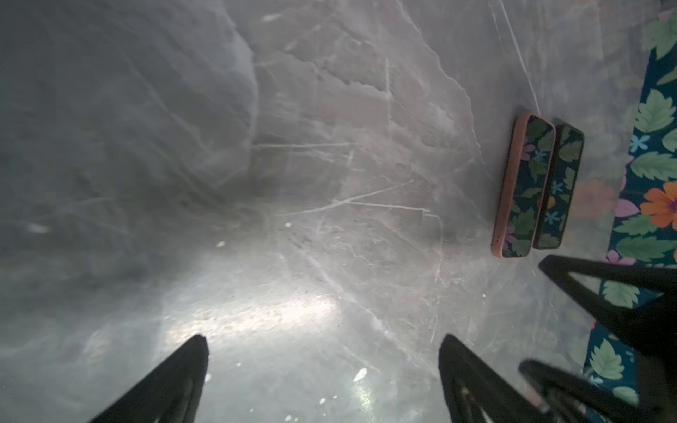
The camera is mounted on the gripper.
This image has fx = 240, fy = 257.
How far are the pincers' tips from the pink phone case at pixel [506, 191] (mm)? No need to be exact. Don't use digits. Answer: two hundred sixty-seven millimetres
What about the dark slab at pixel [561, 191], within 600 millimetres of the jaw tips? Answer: yes
